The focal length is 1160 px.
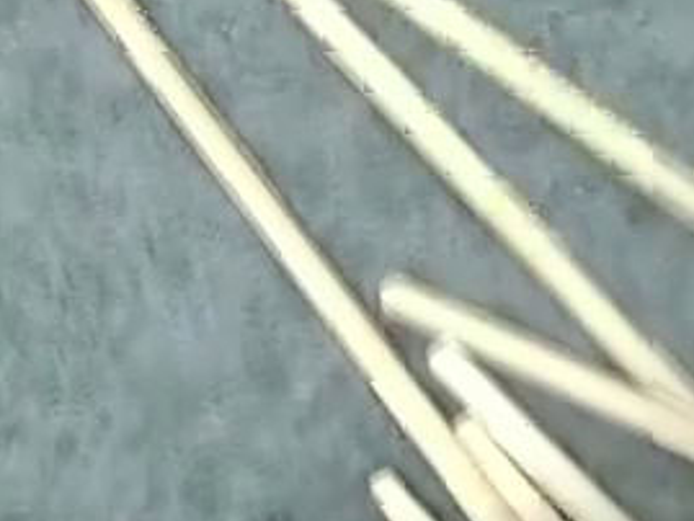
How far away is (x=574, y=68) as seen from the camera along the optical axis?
0.215 meters

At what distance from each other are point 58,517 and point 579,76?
0.386 ft

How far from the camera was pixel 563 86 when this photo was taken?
0.210 metres

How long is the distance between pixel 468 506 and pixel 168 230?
0.234ft

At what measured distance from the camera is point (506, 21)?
0.220 metres

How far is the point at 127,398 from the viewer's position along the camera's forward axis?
0.636 ft

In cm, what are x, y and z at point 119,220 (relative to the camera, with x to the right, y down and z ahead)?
(-4.1, -0.7, 20.8)

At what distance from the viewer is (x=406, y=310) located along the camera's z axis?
19.4 cm

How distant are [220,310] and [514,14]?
0.076 m

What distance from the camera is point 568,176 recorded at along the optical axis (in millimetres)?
206

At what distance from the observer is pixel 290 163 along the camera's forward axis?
21.0 cm

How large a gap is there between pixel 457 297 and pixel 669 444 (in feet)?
0.133

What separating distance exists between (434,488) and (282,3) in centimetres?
9.7

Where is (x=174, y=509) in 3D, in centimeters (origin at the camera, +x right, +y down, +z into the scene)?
(-2.8, 4.0, 18.6)

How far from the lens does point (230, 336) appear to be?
0.197 meters

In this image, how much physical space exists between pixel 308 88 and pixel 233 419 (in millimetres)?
64

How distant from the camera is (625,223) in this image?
20.2cm

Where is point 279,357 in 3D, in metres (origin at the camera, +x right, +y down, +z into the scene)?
(-0.011, 0.016, 0.195)
